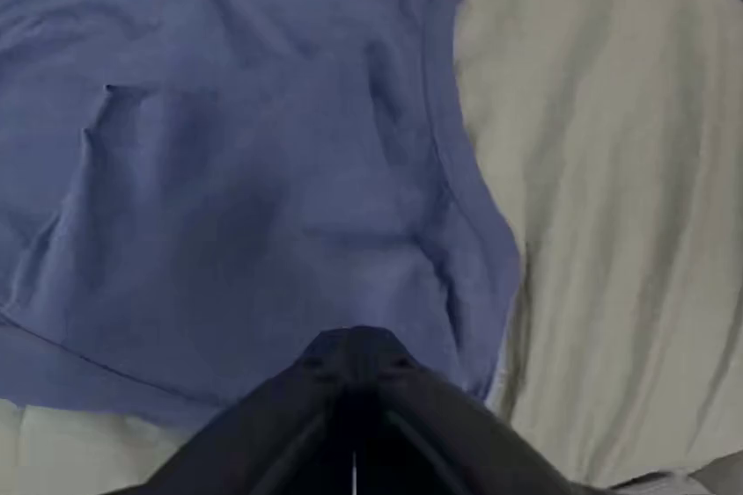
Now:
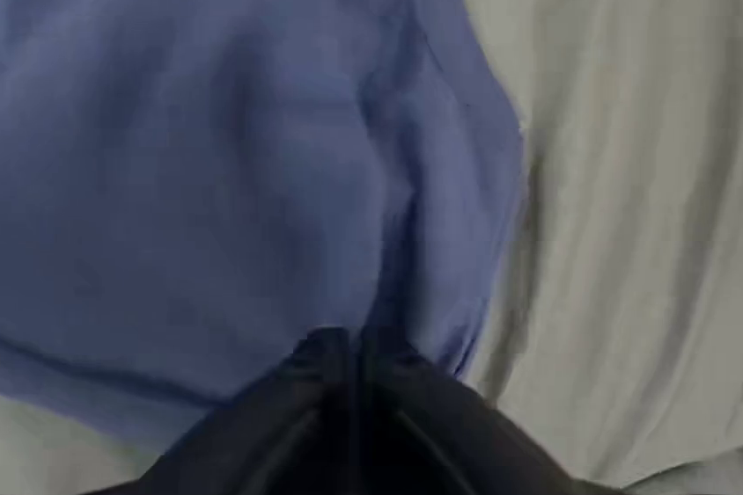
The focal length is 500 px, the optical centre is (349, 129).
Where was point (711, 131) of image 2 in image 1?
[659, 232]
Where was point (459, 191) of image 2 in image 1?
[477, 290]
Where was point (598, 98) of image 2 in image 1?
[571, 220]
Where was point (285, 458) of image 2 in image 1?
on the gripper
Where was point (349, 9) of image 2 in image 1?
[399, 173]
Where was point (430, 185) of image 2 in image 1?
[459, 287]
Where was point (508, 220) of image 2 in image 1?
[511, 306]
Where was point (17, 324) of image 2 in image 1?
[174, 392]
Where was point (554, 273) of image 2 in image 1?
[543, 338]
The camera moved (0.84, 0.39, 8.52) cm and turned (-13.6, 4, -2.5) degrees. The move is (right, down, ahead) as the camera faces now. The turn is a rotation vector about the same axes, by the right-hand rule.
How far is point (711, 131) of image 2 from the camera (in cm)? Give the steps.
Match in image 1: (659, 232)
Lens distortion: too large to triangulate
Depth ≈ 15.1 cm
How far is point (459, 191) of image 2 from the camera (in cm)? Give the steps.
Match in image 1: (477, 290)
Lens distortion: too large to triangulate
Depth ≈ 14.1 cm
